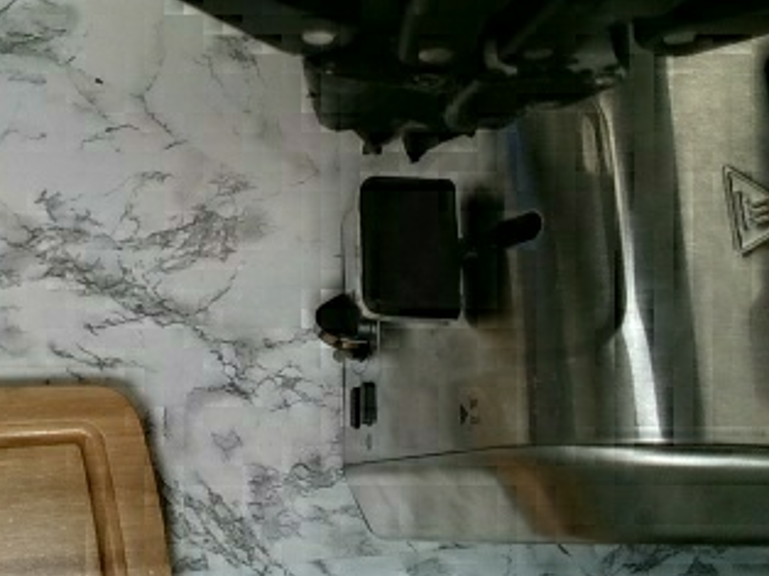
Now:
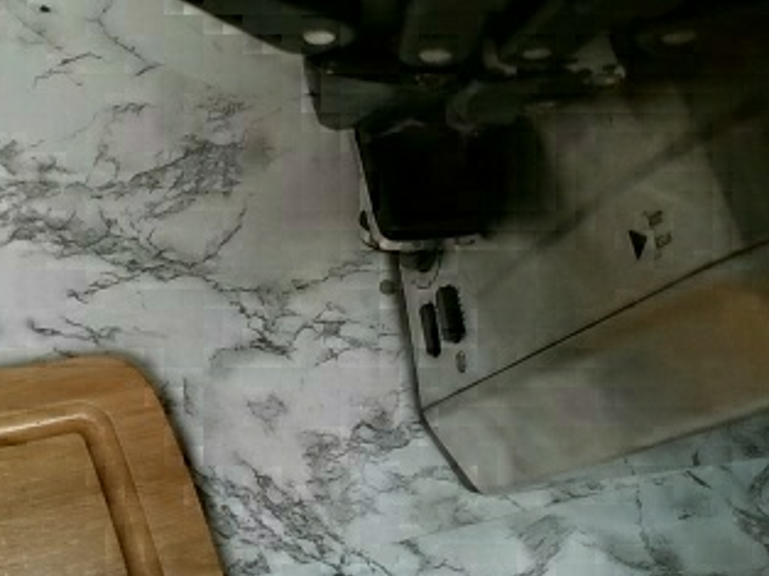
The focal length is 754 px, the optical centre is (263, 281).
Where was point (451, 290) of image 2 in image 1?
[371, 386]
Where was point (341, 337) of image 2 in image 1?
[295, 391]
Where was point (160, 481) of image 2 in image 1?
[133, 491]
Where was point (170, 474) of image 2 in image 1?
[142, 486]
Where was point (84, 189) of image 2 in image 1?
[109, 241]
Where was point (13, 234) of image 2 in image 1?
[48, 271]
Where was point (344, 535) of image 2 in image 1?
[270, 549]
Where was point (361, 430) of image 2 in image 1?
[298, 468]
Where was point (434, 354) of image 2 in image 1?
[355, 427]
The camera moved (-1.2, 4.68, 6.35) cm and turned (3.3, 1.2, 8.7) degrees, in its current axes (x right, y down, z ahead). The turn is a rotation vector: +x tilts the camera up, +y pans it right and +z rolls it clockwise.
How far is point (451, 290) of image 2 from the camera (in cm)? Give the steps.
Match in image 1: (371, 386)
Lens distortion: small
Corrected for the turn = (371, 386) rotated by (-3.3, -1.2, -8.7) degrees = (374, 414)
Disparity in y = 414 - 290 = 124 px
Pixels from centre = 414 - 281 = 133 px
Depth = (focal length × move down - pixels from centre × move ahead) / disparity = (754 × 4.68 - 133 × 6.35) / 124 = (3528.72 - 844.55) / 124 = 2684.17 / 124 = 21.6 cm
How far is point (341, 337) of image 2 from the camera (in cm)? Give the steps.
Match in image 1: (295, 391)
Lens distortion: small
Corrected for the turn = (295, 391) rotated by (-3.3, -1.2, -8.7) degrees = (299, 431)
Disparity in y = 431 - 337 = 94 px
Pixels from centre = 431 - 281 = 150 px
Depth = (focal length × move down - pixels from centre × move ahead) / disparity = (754 × 4.68 - 150 × 6.35) / 94 = (3528.72 - 952.5) / 94 = 2576.22 / 94 = 27.4 cm
